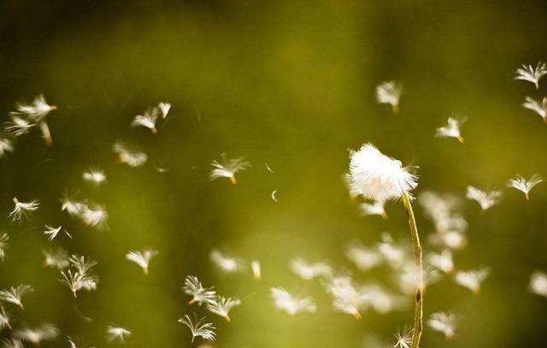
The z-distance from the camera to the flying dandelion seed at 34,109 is 18.8 cm.
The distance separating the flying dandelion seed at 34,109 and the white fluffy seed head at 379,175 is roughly 11.1 cm.
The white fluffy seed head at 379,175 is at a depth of 14.0 cm.
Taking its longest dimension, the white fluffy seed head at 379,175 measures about 1.6 cm.
